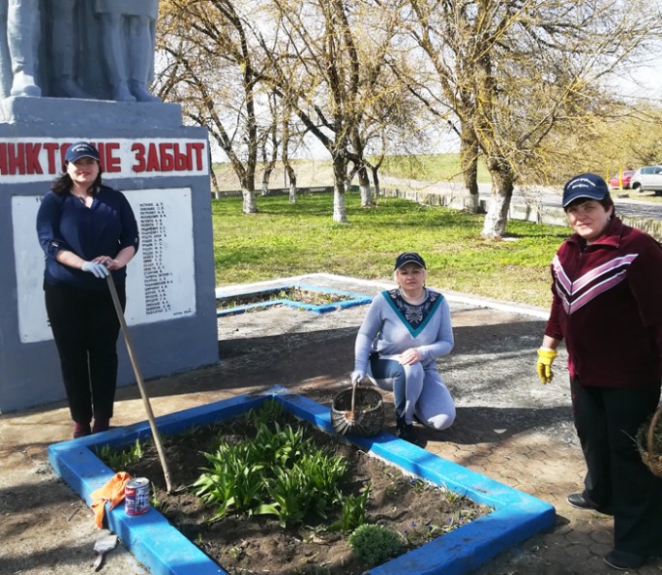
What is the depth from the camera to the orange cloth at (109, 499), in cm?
326.2
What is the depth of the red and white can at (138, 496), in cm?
310.5
